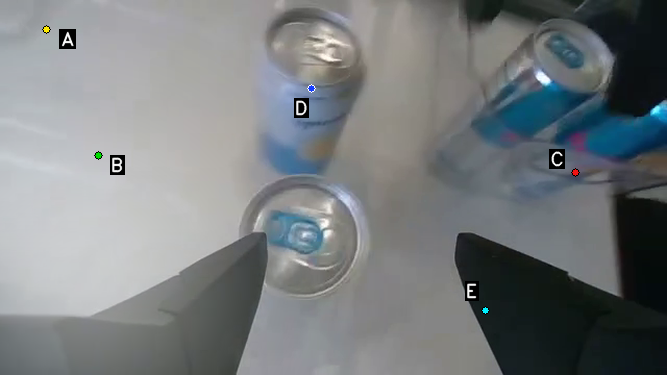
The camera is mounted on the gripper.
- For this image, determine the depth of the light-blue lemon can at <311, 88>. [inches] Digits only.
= 6.8
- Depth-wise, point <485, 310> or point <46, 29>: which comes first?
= point <485, 310>
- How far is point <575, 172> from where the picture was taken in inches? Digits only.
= 10.0
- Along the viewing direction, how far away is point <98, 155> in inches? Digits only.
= 10.2
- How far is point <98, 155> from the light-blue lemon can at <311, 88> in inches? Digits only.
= 7.6
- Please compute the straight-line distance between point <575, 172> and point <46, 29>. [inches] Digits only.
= 17.6
